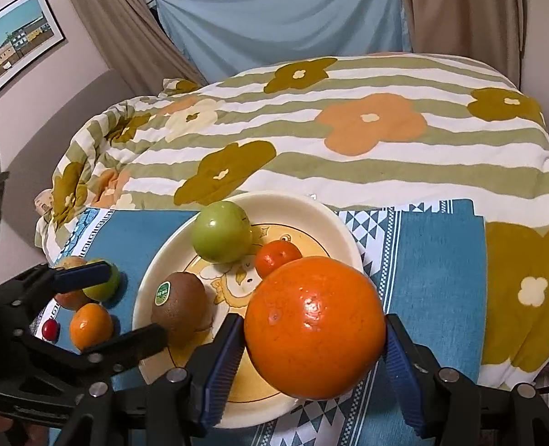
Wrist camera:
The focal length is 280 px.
The camera depth at the surface at (272,29) is 121.2 cm.
Taking depth into account, the large orange at pixel (314,326) and the surface at (444,303) are 12.7 cm apart.
Measured point to point, the surface at (272,29) and the surface at (158,334) are 151.9 cm apart.
The photo places the surface at (441,409) at a depth of 5.3 cm.
For the surface at (213,250) versus the large orange at pixel (314,326), the deeper object is the surface at (213,250).
The distance separating the surface at (302,31) and the surface at (399,127) is roughly 96.2 cm.
